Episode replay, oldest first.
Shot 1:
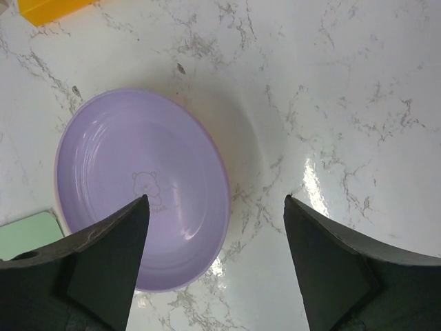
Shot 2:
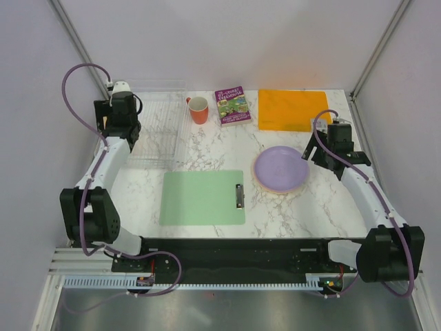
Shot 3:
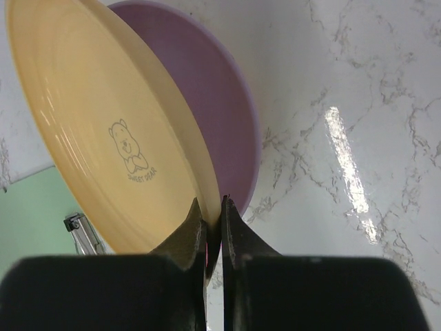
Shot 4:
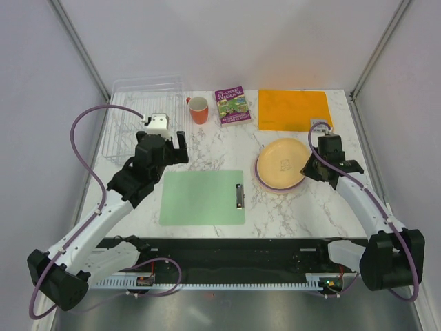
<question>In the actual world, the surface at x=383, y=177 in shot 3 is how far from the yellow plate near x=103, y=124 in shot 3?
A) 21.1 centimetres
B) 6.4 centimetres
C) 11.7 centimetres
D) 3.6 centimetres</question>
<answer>A</answer>
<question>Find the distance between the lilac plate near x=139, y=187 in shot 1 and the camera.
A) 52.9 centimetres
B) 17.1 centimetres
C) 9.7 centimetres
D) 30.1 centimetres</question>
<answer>D</answer>
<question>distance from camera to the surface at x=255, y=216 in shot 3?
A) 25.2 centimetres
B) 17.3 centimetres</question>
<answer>A</answer>
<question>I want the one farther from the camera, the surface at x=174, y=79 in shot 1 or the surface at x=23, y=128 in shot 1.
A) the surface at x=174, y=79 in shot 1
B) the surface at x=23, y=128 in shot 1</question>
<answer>B</answer>
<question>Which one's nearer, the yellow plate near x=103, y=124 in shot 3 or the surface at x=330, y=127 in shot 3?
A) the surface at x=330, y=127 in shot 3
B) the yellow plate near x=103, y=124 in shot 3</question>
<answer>B</answer>
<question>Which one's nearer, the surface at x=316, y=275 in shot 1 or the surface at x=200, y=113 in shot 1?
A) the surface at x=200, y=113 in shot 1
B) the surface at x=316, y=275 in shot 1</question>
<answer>B</answer>
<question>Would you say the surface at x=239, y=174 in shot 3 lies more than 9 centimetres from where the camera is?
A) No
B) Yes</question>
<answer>B</answer>
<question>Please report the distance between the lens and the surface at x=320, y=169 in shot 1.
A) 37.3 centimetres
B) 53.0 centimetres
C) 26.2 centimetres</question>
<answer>C</answer>
